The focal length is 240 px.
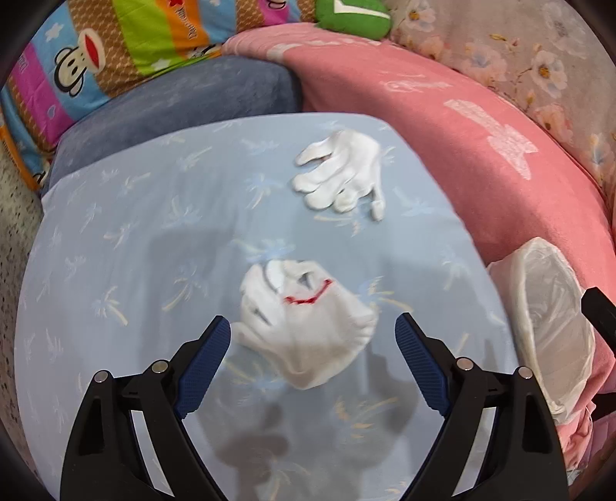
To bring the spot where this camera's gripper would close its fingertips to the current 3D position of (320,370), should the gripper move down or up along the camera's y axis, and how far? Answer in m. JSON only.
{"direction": "down", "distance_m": 0.042}

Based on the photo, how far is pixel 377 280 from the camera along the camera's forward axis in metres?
0.196

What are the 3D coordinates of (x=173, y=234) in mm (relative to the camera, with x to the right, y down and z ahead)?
(-137, -17, 203)

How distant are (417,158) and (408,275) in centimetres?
19.5

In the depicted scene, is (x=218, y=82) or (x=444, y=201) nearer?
(x=444, y=201)

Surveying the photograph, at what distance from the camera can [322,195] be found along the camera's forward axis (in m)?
0.231

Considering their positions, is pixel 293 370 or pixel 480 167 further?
pixel 480 167

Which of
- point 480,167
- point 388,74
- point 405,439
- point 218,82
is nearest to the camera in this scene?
point 405,439

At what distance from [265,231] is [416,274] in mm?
143

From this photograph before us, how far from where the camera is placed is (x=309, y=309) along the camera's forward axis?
6.75 inches

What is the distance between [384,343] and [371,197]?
148 millimetres

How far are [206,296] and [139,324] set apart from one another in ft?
0.233

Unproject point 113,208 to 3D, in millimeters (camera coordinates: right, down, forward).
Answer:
(-253, -55, 217)

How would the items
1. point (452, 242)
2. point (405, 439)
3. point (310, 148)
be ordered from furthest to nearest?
point (310, 148) → point (452, 242) → point (405, 439)

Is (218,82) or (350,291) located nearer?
(350,291)

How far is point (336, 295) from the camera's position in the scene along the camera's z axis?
0.174 metres

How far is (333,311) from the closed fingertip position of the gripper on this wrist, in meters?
0.041

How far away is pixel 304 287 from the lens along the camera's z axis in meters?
0.182

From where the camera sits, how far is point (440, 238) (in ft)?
0.740

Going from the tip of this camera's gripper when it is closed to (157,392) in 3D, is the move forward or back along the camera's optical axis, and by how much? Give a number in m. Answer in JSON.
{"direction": "back", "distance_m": 0.078}

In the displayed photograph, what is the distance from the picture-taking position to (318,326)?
16.4 centimetres

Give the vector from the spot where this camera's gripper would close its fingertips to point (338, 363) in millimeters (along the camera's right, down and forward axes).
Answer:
(18, 42, 19)

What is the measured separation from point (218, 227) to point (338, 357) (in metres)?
0.156

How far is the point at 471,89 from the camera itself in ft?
1.528

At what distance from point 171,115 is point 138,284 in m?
0.416

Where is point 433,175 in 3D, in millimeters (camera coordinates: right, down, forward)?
(210, -134, 361)

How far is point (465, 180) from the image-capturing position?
0.317 metres
